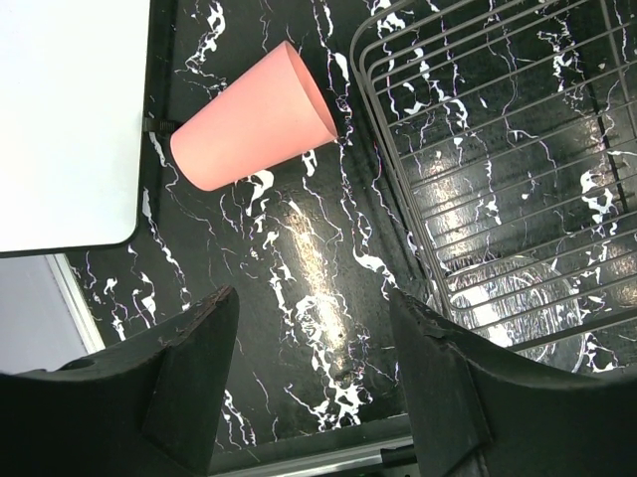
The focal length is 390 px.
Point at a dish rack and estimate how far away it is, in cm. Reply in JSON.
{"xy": [499, 101], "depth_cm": 35.1}
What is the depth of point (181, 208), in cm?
40.1
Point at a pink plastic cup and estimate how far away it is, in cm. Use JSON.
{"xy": [271, 116], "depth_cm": 29.7}
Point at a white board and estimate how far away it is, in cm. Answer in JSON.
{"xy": [72, 54], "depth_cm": 30.7}
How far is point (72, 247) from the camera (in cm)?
34.6
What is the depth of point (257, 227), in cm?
39.6
